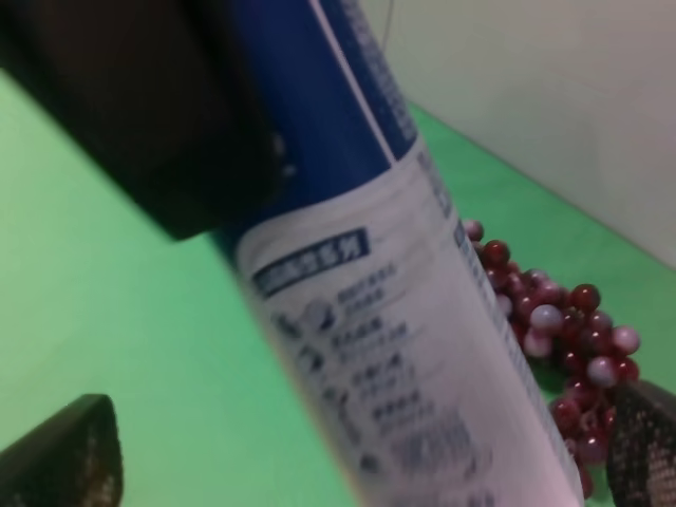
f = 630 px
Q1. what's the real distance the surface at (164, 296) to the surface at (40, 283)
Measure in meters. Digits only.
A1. 0.077

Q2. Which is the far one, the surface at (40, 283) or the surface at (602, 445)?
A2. surface at (40, 283)

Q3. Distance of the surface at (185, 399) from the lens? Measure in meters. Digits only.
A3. 0.364

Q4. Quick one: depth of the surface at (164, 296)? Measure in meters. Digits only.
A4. 0.410

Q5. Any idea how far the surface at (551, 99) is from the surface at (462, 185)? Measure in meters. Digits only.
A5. 0.089

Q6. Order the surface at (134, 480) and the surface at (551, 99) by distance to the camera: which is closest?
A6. surface at (134, 480)

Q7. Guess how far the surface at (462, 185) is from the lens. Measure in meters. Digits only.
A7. 0.502

